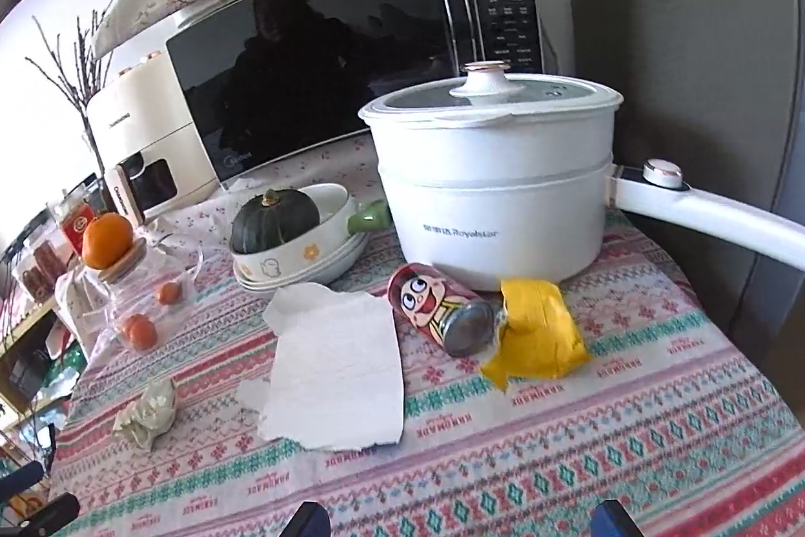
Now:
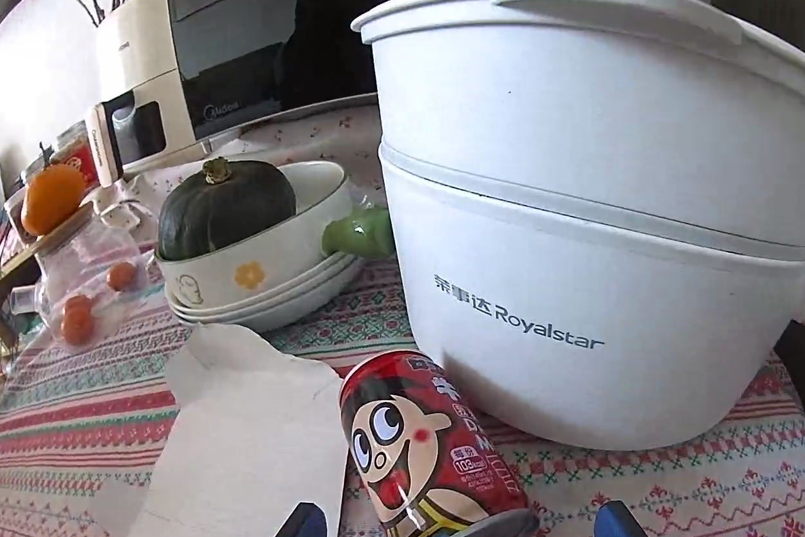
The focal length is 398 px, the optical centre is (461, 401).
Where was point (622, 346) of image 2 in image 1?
[506, 231]
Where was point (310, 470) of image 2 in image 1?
[376, 337]
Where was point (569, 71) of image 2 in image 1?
[460, 140]
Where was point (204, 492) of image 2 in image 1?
[314, 367]
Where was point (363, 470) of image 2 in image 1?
[410, 310]
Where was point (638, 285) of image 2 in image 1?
[503, 205]
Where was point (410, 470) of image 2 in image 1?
[434, 295]
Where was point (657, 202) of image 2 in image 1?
[500, 174]
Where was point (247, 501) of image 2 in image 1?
[343, 360]
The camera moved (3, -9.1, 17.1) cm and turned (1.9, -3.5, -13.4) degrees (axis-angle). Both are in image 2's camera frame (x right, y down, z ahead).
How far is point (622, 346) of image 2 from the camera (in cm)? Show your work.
Same point in image 1: (506, 231)
Lens distortion: too large to triangulate
Depth ≈ 11.9 cm
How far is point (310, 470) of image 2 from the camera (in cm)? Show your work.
Same point in image 1: (376, 337)
Lens distortion: too large to triangulate
Depth ≈ 17.5 cm
